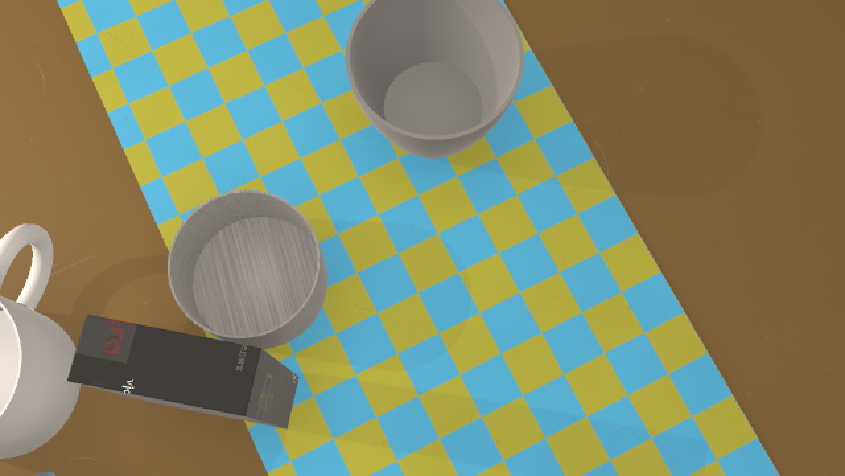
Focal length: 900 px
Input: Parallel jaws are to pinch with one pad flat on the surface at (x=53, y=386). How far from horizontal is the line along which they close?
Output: Around 1 degree.
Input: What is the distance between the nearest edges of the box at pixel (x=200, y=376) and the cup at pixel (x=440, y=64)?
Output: Around 12.3 centimeters.
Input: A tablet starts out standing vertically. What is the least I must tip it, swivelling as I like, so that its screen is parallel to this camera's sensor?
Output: Around 75 degrees.
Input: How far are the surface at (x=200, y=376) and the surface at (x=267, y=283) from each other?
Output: Around 13.0 centimeters.
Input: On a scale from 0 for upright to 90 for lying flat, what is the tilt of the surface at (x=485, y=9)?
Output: Around 6 degrees.
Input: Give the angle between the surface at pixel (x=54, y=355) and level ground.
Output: Around 89 degrees.
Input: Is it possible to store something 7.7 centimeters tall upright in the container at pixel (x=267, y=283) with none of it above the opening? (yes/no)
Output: No.
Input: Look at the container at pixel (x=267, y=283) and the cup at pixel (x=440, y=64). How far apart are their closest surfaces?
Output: Around 5.7 centimeters.
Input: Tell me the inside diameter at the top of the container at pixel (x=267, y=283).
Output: Around 7.3 centimeters.
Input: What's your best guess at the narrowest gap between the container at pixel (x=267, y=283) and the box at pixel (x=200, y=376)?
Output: Around 0.9 centimeters.
